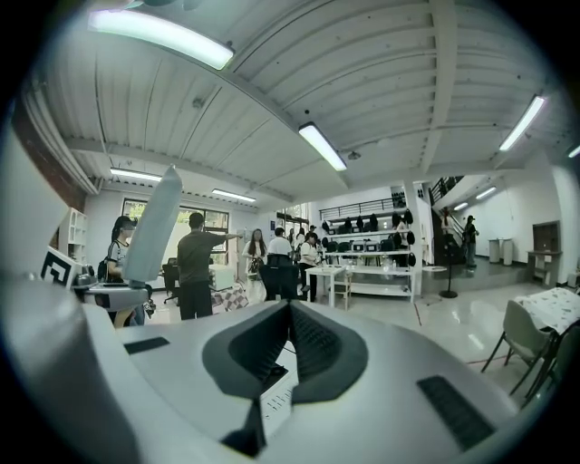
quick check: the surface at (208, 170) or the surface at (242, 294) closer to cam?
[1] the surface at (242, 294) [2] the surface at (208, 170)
1
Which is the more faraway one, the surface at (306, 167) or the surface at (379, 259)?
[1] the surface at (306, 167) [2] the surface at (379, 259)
2
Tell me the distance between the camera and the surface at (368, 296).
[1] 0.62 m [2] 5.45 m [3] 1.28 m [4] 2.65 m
4
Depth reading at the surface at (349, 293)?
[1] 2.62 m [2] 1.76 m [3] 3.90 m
1
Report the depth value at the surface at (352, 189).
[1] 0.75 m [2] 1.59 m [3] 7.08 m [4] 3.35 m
4
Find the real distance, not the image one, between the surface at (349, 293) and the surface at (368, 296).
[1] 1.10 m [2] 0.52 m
2
